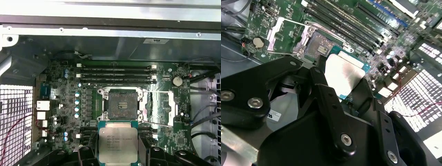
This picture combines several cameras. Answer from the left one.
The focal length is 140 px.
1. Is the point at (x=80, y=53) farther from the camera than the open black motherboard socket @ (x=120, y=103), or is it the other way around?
The open black motherboard socket @ (x=120, y=103).
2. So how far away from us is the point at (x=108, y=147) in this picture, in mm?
150 mm.
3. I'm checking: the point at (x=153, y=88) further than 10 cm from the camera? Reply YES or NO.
YES.
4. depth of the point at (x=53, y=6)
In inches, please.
12 in.
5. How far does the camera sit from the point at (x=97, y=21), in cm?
13 cm.
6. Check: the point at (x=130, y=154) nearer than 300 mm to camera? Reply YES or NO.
YES.
